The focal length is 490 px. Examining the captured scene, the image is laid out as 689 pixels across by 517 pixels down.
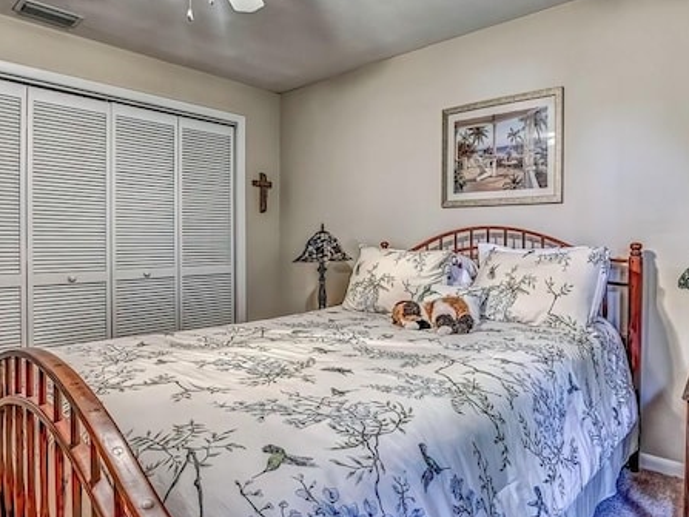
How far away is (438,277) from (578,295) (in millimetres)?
756

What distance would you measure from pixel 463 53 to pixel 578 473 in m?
2.53

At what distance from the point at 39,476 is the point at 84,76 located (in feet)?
9.24

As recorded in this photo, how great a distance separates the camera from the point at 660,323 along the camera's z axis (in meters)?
2.28

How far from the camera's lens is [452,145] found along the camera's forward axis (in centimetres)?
312

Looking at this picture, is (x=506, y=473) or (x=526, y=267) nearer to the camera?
(x=506, y=473)

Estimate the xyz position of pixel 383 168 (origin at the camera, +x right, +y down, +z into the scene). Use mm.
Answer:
(298, -667, 3586)

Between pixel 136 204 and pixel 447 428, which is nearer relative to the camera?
pixel 447 428

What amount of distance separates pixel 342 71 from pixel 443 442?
10.8 feet

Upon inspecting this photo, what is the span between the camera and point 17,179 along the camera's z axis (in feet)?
9.88

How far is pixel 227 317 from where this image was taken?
3964 millimetres

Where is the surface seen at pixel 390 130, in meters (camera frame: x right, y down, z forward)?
(0.35, -0.94, 3.51)

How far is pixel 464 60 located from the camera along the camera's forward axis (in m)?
3.05

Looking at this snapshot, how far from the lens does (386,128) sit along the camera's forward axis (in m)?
3.54

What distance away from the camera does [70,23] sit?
3112 mm

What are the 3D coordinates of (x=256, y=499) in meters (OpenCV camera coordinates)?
(-0.14, 0.41, 0.87)

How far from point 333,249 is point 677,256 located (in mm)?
2219

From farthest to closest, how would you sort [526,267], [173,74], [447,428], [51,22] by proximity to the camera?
[173,74], [51,22], [526,267], [447,428]

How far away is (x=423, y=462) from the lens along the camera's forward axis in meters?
1.06

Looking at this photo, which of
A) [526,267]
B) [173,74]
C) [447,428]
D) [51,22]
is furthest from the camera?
[173,74]

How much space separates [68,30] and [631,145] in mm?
3401

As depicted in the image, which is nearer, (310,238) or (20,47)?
(20,47)

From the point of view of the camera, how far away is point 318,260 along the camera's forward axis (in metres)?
3.59
